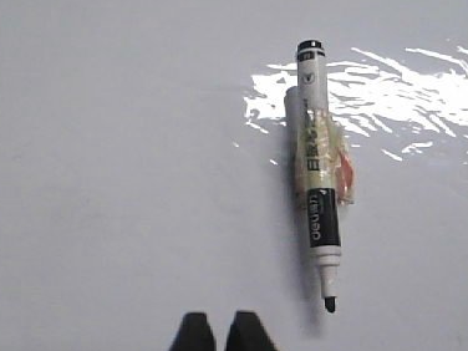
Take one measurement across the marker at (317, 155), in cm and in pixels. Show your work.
True size ≈ 13.5 cm
Opposite edges: (309, 40), (329, 312)
Apparent size = √((329 − 309)² + (312 − 40)²) = 273 px
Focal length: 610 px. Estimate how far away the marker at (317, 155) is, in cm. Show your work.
Distance from the camera = focal length × true size / apparent size = 610 × 13.5 / 273 = 30.2 cm
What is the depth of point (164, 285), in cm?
29.6
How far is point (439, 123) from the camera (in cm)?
33.2
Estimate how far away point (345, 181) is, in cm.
30.6
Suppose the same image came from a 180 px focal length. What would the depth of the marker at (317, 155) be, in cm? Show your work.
Distance from the camera = focal length × true size / apparent size = 180 × 13.5 / 273 = 8.9 cm
